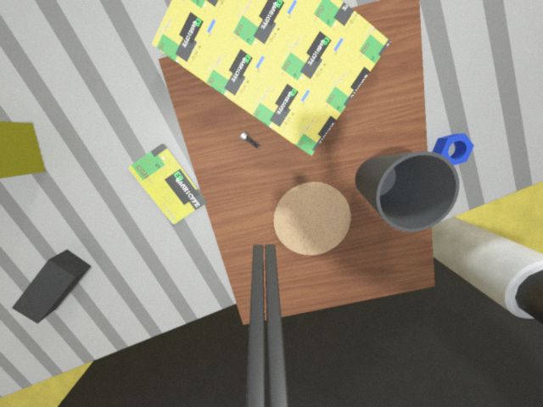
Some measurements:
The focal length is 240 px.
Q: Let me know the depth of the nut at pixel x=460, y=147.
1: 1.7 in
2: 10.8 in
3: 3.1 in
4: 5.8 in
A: 2
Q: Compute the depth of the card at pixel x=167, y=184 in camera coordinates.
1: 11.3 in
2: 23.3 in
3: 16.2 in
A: 1
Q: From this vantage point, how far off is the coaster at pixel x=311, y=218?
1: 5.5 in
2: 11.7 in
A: 2
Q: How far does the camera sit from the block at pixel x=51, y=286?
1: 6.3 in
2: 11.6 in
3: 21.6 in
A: 2
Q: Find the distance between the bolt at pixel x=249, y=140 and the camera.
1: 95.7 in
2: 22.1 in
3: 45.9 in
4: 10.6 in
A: 4
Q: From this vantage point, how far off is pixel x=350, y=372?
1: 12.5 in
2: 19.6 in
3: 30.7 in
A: 2
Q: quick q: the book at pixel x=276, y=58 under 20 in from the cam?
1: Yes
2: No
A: 1
